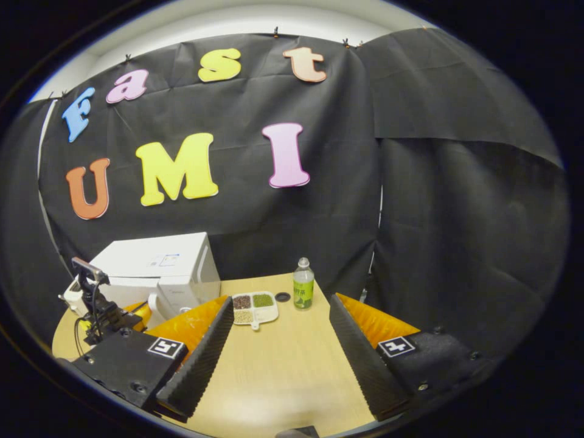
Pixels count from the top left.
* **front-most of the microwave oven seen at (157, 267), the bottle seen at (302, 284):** The microwave oven
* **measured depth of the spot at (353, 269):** 40 in
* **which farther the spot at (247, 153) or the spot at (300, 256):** The spot at (300, 256)
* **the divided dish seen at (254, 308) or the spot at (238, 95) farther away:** The spot at (238, 95)
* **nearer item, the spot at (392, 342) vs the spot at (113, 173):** The spot at (392, 342)
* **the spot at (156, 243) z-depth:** 22 in
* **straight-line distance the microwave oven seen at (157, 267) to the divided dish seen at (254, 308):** 13 in
